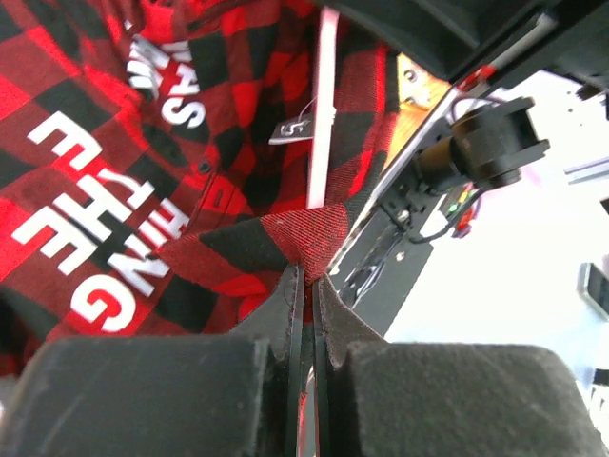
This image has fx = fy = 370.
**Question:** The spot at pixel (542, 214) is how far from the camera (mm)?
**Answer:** About 643 mm.

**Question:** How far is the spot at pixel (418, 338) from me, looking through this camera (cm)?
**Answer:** About 44.9 cm.

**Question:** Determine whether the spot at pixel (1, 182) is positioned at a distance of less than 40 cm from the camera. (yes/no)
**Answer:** Yes.

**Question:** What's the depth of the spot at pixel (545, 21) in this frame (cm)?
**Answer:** About 14.6 cm.

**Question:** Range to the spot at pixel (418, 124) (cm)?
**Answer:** About 52.5 cm.

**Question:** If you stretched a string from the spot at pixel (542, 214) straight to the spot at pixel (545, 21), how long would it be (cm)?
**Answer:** About 58.9 cm.

